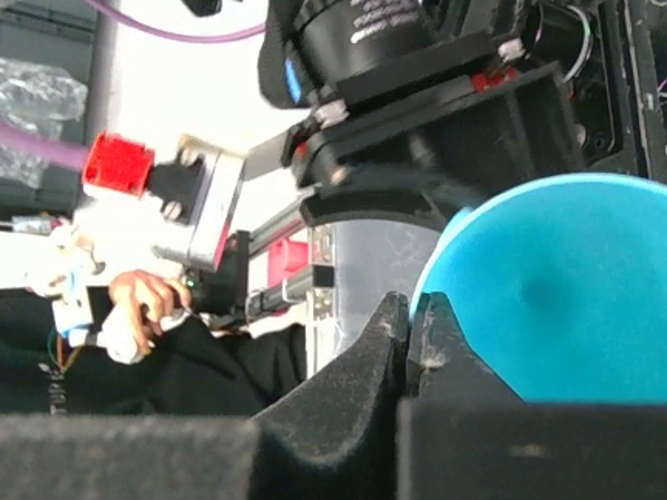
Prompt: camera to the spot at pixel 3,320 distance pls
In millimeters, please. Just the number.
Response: 1237

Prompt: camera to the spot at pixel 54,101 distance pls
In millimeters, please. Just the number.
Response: 2179

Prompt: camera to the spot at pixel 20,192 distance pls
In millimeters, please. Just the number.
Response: 2173

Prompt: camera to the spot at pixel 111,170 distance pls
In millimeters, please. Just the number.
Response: 240

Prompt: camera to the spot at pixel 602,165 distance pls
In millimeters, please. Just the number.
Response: 486

